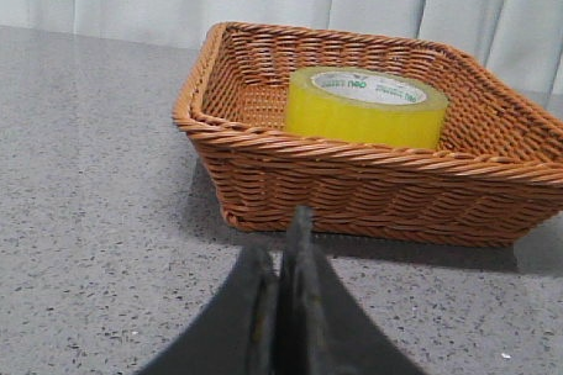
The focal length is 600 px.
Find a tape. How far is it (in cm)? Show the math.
Position in the image: (366, 106)
Endpoints: (288, 96), (443, 117)
Apparent span = √((443 − 288)² + (117 − 96)²) = 156 px
True span ≈ 10.4 cm
Distance = focal length × true span / apparent span = 600 × 10.4 / 156 = 40.0 cm
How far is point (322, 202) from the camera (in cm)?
32.2
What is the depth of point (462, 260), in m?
0.341
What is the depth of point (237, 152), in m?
0.297
